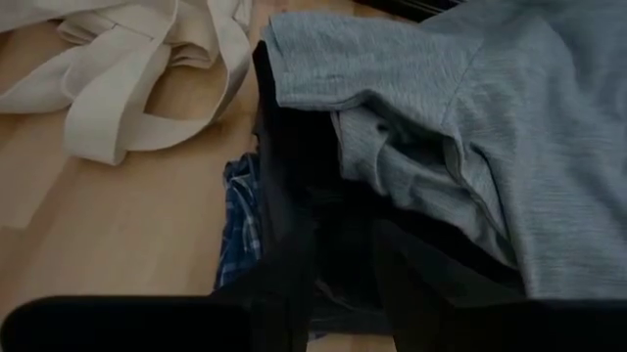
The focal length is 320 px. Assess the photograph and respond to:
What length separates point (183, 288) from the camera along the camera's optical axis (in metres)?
0.233

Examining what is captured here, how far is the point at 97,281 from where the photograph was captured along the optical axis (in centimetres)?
22.1

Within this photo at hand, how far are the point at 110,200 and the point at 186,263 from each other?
8.0cm

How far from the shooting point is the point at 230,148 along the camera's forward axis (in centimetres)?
29.9

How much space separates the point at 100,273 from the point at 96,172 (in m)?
0.083

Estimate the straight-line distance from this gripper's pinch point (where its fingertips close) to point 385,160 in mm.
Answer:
56

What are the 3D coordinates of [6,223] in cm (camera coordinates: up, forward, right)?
(-3.2, 22.4, -21.9)

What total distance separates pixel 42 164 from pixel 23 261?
77 mm

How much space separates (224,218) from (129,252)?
2.88 inches

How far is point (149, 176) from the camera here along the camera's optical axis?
0.266 metres

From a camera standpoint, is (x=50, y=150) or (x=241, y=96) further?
(x=241, y=96)

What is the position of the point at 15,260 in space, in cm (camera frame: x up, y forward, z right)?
(-5.7, 21.5, -20.5)

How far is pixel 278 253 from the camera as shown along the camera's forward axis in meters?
0.077

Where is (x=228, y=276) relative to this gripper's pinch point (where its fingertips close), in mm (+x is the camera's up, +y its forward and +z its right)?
(-55, 128, -75)

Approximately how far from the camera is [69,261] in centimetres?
22.2

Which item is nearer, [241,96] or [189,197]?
[189,197]

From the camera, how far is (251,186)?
256mm

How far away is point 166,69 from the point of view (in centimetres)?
32.0

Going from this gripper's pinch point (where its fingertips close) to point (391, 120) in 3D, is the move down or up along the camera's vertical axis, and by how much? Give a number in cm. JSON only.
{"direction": "up", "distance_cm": 4.6}

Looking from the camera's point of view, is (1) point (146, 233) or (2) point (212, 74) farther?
(2) point (212, 74)

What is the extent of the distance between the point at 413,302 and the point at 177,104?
296 millimetres

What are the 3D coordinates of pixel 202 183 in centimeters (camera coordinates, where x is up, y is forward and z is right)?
(-0.5, 27.6, -9.8)

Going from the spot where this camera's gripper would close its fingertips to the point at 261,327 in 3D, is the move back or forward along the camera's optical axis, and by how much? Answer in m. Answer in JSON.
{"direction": "back", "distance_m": 0.069}

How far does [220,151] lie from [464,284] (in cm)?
26.4

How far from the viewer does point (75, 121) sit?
22.7cm
